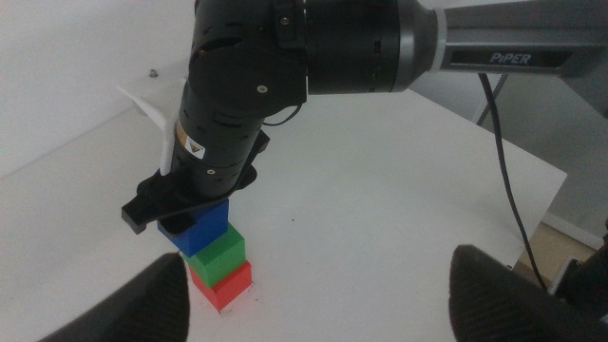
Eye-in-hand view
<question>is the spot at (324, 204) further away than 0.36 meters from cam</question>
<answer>yes</answer>
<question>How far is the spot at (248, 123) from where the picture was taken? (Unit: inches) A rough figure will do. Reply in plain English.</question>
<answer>Measured from the camera, the spot at (248, 123) is 10 inches away.</answer>
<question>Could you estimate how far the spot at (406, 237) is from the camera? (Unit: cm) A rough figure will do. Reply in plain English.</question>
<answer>The spot at (406, 237) lies at roughly 58 centimeters from the camera.</answer>
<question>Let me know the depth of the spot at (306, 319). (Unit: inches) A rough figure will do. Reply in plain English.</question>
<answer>In camera coordinates, the spot at (306, 319) has a depth of 20 inches.</answer>
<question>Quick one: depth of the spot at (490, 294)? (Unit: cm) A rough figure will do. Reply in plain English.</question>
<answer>The spot at (490, 294) sits 10 centimeters from the camera.</answer>
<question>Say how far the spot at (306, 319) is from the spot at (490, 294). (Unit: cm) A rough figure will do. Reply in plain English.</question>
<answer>From the spot at (306, 319) to the spot at (490, 294) it is 43 centimeters.</answer>
